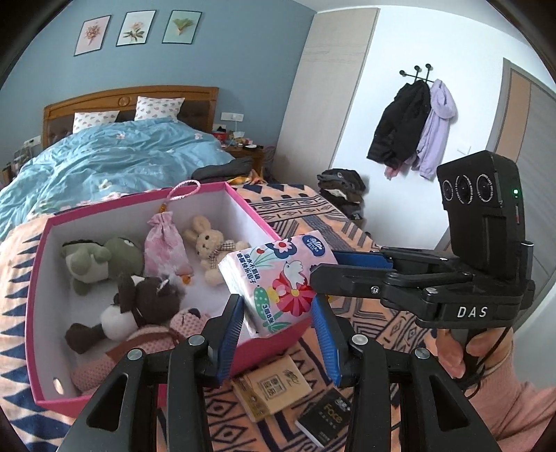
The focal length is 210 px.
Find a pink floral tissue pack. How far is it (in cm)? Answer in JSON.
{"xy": [278, 278], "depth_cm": 12.1}
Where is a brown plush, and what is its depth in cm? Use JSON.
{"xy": [139, 306], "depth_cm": 18.7}
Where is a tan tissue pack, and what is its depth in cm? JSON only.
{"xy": [275, 386], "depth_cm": 19.0}
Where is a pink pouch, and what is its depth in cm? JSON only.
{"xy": [163, 243], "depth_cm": 27.1}
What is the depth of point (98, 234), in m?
0.221
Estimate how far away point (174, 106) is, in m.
1.359
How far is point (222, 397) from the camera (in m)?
0.185
